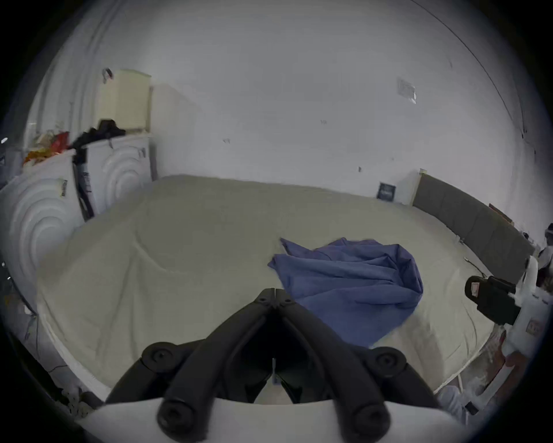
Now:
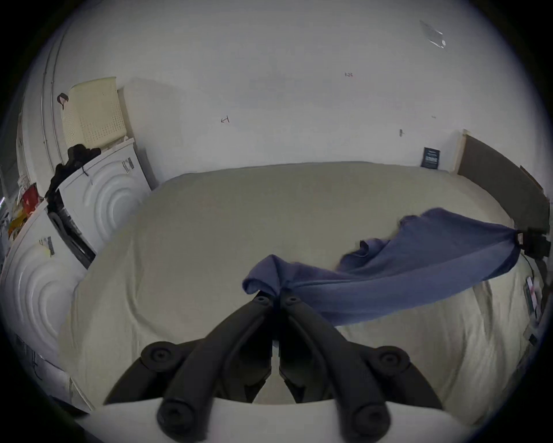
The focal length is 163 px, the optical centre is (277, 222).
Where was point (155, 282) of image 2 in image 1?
[161, 227]
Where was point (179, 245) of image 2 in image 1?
[181, 211]
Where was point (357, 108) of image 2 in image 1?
[325, 147]
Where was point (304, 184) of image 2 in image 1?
[273, 194]
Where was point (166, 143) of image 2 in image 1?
[173, 145]
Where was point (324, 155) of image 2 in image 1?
[294, 180]
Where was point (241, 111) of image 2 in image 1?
[239, 135]
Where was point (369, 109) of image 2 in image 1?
[335, 149]
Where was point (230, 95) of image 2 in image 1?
[234, 122]
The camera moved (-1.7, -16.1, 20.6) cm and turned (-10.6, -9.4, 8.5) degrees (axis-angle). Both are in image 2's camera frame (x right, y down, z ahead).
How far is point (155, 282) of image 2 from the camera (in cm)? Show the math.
In image 1: (161, 227)
Lens distortion: too large to triangulate
Depth by eye ≈ 29.4 cm
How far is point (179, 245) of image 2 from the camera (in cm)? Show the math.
In image 1: (181, 211)
Lens distortion: too large to triangulate
Depth by eye ≈ 38.5 cm
